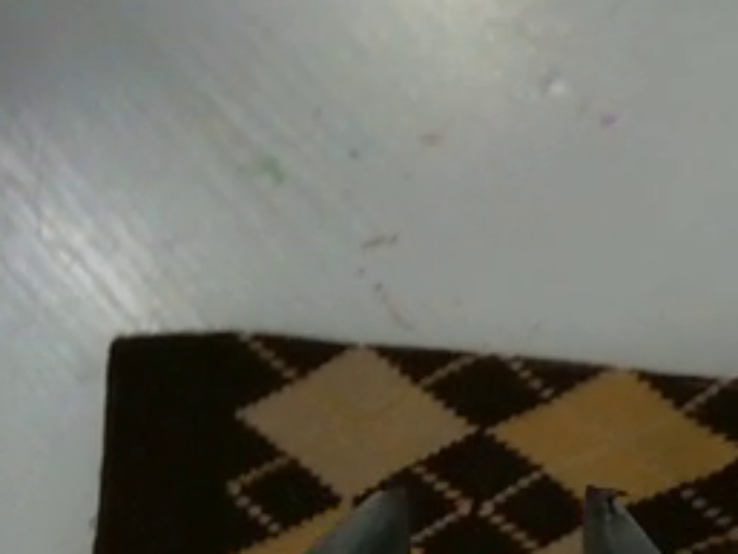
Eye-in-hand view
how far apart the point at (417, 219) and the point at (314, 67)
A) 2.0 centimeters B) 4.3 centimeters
B)
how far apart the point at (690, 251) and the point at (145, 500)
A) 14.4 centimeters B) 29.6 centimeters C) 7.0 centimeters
A)
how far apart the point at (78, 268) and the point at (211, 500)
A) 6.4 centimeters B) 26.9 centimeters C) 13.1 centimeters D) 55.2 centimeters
A)
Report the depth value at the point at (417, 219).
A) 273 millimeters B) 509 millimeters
A)
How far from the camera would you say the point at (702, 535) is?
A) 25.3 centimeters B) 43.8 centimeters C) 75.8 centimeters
A)
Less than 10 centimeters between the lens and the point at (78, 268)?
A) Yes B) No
B)
